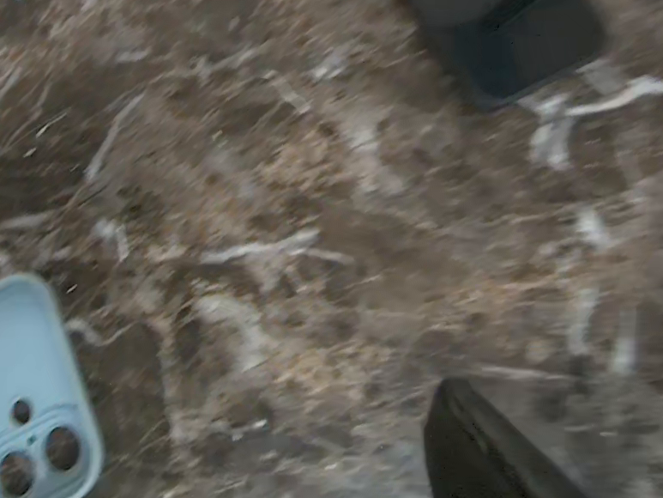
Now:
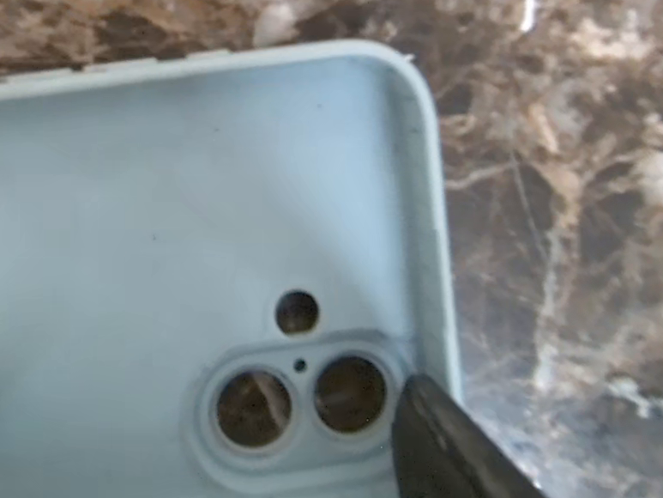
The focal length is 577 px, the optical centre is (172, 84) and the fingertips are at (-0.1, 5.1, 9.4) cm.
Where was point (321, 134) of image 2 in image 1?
[11, 322]
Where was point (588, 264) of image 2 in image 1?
[184, 363]
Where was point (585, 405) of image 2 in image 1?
[203, 442]
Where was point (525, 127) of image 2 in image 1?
[134, 304]
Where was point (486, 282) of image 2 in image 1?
[134, 388]
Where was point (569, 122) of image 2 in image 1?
[156, 295]
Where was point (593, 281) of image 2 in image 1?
[189, 371]
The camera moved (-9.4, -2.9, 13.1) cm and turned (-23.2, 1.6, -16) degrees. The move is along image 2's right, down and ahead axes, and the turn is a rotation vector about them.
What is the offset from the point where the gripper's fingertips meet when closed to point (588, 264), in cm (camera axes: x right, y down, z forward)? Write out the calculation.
Same point in image 1: (184, 363)
Lens distortion: small
Without the rotation = (184, 363) rotated by (23.2, -1.6, 16) degrees = (128, 104)
Shift in x = 128 - 588 = -460 px
Pixels from centre = 128 - 172 = -44 px
Depth = (focal length * move right - pixels from centre * move ahead) / shift = (577 * (-9.4) - (-44) * 13.1) / (-460) = (-5423.8 - (-576.4)) / (-460) = -4847.4 / (-460) = 10.5 cm
Right of the camera ≈ 7.6 cm
Down from the camera ≈ 3.1 cm
Offset = (right, down, depth) - fingertips = (7.6, 3.1, 10.5) - (-0.1, 5.1, 9.4) = (7.7, -2.0, 1.1) cm
Would closing now pinch that exact spot? no
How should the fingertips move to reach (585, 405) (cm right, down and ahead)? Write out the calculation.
Same point in image 1: (203, 442)
Lens distortion: small
Without the rotation = (203, 442) rotated by (23.2, -1.6, 16) degrees = (128, 168)
Shift in x = 128 - 585 = -457 px
Pixels from centre = 128 - 172 = -44 px
Depth = (focal length * move right - pixels from centre * move ahead) / shift = (577 * (-9.4) - (-44) * 13.1) / (-457) = (-5423.8 - (-576.4)) / (-457) = -4847.4 / (-457) = 10.6 cm
Right of the camera ≈ 7.6 cm
Down from the camera ≈ 5.5 cm
Offset = (right, down, depth) - fingertips = (7.6, 5.5, 10.6) - (-0.1, 5.1, 9.4) = (7.7, 0.4, 1.2) cm
Would closing now pinch that exact spot? no
